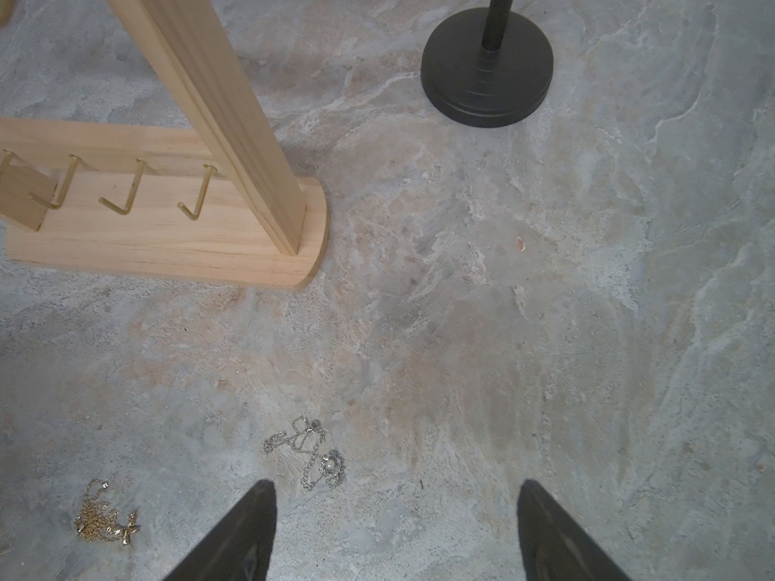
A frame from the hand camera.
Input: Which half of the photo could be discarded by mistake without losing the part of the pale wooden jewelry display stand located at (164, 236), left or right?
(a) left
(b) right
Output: (b) right
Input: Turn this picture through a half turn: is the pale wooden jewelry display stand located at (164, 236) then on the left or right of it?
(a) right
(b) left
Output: (a) right
